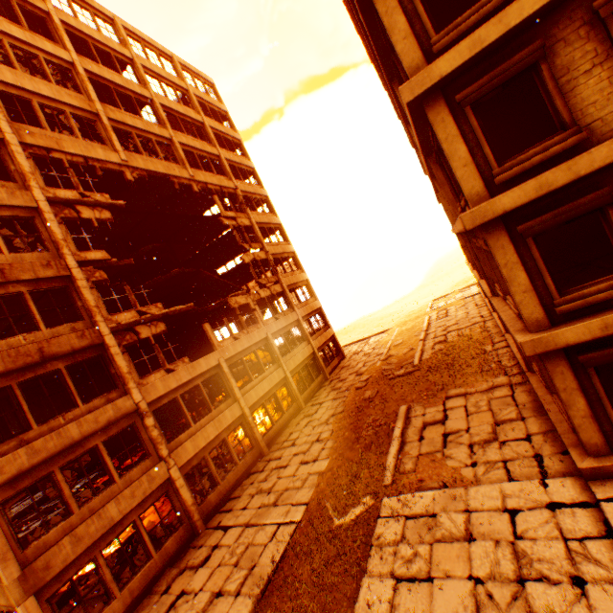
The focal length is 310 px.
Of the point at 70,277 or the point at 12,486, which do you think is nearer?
the point at 12,486

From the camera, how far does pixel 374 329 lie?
1775 inches

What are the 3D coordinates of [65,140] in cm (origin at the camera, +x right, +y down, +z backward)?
(-1130, -780, -1438)

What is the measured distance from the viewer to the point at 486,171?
6.75 metres

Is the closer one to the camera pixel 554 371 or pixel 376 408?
pixel 554 371

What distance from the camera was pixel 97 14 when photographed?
19.9 m

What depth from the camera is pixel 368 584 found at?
22.3 ft

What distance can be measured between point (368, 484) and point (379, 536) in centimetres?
232

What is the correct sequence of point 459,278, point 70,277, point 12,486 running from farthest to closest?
point 459,278
point 70,277
point 12,486

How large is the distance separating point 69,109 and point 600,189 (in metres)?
21.4

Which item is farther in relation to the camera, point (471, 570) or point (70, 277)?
point (70, 277)

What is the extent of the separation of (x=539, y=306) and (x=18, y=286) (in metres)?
15.8

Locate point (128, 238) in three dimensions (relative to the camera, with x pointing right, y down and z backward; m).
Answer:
(-15.01, -5.70, -25.89)

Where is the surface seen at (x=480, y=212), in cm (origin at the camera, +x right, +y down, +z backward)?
(375, -204, -661)

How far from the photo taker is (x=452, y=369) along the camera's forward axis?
14305 mm

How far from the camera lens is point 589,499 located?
6.42m

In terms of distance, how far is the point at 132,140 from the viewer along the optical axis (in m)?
19.8

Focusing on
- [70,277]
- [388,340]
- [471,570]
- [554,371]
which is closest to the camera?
[471,570]

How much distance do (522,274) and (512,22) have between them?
4833 mm

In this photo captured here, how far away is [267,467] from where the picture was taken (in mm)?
15312

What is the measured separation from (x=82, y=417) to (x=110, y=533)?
398 centimetres

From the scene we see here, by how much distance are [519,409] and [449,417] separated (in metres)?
2.38

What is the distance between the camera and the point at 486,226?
6.89 m
